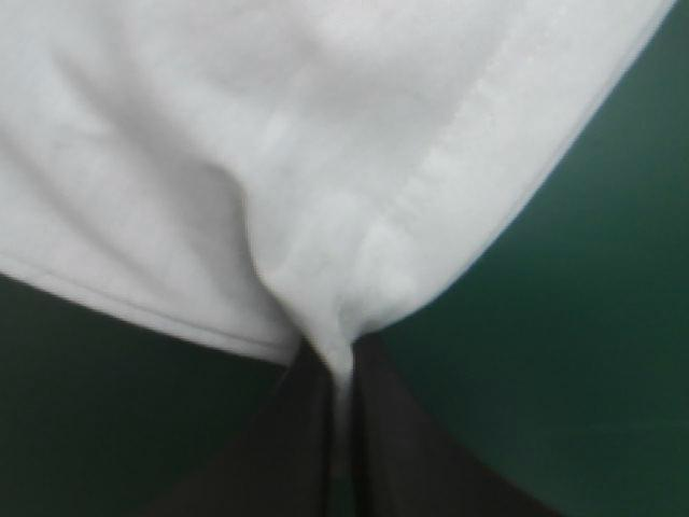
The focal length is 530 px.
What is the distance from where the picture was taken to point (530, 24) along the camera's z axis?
0.102m

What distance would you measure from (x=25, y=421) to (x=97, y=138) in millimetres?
69

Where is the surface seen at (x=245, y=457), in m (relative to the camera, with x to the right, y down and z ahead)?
(-0.012, 0.030, 0.071)

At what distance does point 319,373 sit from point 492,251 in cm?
4.3

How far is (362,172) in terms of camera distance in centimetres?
11.0

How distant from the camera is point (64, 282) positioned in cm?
11.4

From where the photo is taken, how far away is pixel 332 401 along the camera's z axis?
9.9 cm

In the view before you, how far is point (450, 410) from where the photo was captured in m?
0.121

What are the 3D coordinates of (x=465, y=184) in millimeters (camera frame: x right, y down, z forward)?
(26, -10, 109)

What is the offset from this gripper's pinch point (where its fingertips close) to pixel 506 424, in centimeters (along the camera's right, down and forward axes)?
(3.6, 1.2, 0.1)

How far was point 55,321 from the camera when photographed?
11.8 centimetres

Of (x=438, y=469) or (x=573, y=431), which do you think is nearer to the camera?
(x=438, y=469)

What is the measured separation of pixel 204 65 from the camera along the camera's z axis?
0.341ft

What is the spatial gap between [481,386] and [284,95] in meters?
0.076

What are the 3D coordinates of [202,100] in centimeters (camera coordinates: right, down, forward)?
(-2.7, -2.6, 10.5)

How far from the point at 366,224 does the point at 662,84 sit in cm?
6.1

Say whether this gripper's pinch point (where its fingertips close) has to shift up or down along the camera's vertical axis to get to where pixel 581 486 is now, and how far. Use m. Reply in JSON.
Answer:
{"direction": "down", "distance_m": 0.028}

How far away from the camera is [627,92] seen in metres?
0.100

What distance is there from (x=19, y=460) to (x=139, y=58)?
0.099 m

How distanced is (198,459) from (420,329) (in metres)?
0.061

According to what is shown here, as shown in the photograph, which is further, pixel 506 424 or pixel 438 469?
pixel 506 424

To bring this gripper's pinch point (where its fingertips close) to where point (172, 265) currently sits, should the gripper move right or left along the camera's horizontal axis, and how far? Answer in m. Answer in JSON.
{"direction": "left", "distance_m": 0.037}

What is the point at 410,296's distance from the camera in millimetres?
111

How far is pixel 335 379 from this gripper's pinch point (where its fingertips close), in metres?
0.018
